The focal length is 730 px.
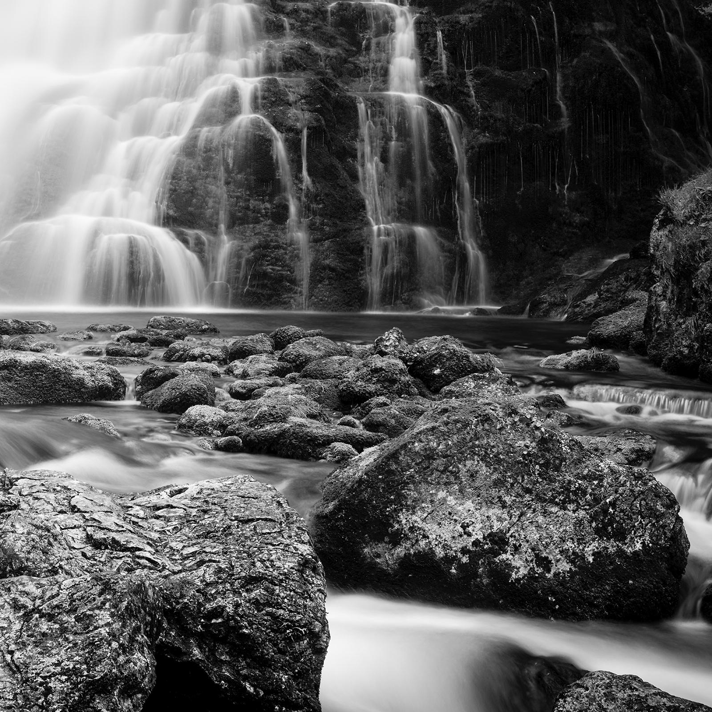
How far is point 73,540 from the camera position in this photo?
9.55 feet

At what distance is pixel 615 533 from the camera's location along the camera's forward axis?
12.5 feet

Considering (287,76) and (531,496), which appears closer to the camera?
(531,496)

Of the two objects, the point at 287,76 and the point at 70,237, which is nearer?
the point at 70,237

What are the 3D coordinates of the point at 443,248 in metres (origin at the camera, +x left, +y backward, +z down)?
(-3.36, -28.03, -4.09)

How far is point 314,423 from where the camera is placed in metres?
6.74

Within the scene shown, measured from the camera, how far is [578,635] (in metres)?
3.64

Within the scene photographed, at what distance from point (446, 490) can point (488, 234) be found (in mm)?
26563

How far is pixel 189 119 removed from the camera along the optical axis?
27.8 m

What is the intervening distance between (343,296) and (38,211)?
11.4 m

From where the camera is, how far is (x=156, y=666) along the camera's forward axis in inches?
101

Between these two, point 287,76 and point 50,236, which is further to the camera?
point 287,76

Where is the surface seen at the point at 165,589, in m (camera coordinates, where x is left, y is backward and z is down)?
(0.71, -2.72, 0.87)

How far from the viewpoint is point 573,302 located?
73.4 feet

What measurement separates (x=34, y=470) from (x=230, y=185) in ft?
78.7

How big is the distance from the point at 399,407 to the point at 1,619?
533 cm

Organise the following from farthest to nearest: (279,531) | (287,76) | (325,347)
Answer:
(287,76) → (325,347) → (279,531)

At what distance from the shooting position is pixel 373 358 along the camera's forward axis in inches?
352

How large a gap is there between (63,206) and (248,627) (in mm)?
26277

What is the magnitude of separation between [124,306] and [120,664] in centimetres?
2177

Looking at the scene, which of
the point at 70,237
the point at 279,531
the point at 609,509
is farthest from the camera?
the point at 70,237

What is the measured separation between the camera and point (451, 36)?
31984mm

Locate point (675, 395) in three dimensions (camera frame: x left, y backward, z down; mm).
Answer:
(-3827, -8789, 472)
